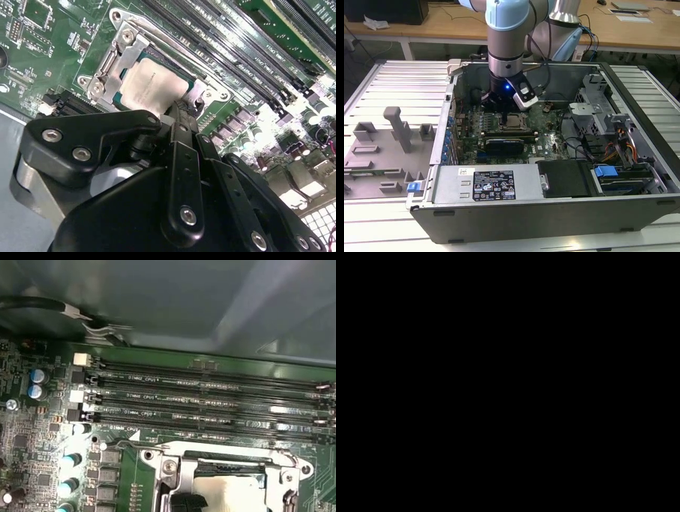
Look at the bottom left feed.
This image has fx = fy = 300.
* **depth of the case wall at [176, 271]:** 98mm
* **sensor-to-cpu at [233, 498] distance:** 165mm
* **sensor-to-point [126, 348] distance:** 178mm
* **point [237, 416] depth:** 176mm
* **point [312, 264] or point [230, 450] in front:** point [312, 264]
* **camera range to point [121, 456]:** 172mm
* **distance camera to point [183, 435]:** 175mm
